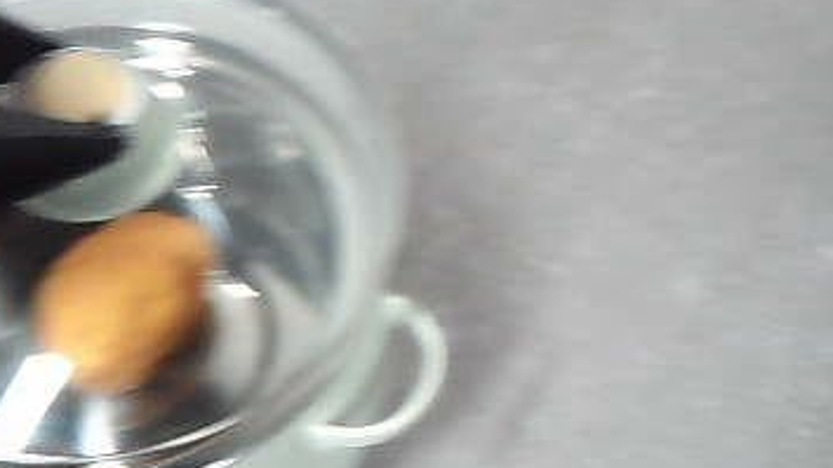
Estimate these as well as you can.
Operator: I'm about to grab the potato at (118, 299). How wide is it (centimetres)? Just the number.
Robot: 8.6
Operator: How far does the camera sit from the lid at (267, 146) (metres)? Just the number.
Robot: 0.492
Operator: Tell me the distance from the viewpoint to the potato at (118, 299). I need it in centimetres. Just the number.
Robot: 46.8
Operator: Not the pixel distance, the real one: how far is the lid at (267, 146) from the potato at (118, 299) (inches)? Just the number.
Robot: 3.9
